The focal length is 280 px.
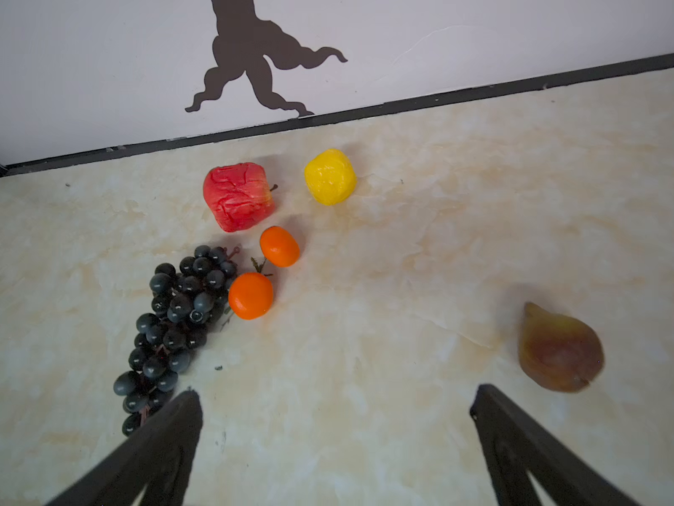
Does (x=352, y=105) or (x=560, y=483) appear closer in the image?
(x=560, y=483)

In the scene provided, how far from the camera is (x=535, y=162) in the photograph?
0.292 m

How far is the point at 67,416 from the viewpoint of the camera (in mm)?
305

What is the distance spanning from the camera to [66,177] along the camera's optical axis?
467 mm

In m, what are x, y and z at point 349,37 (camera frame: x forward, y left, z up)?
(0.333, -0.016, 0.243)

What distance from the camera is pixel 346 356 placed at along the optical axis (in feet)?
0.864

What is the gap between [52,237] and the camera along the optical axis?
419 mm

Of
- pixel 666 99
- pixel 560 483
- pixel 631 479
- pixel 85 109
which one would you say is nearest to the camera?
pixel 560 483

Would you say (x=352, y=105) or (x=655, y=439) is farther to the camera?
(x=352, y=105)

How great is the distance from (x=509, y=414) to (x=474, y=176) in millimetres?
272

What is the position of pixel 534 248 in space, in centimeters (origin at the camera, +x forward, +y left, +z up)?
(26.1, -18.3, 0.4)

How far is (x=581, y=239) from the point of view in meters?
0.254

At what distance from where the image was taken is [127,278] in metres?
0.357

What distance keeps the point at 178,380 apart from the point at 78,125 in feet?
1.450

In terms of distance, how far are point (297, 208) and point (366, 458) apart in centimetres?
24.1

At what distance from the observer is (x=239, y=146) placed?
15.84 inches

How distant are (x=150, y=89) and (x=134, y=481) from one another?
484 millimetres

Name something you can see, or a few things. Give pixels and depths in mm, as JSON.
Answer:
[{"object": "brown pear", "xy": [559, 351], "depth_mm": 190}]
